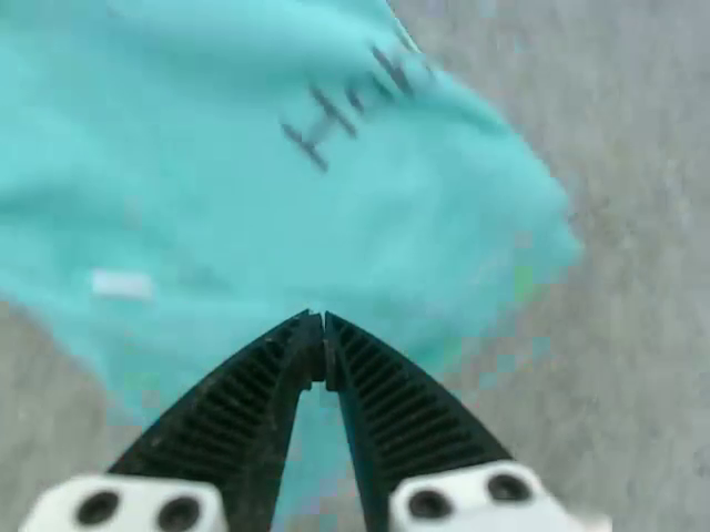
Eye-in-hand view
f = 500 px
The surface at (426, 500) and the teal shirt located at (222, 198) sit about 5 in from each other.
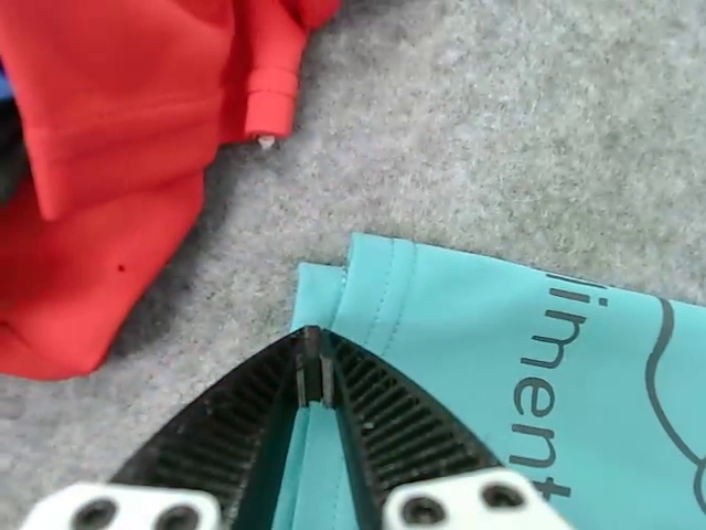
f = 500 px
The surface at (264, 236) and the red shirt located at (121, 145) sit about 2 in from each other.
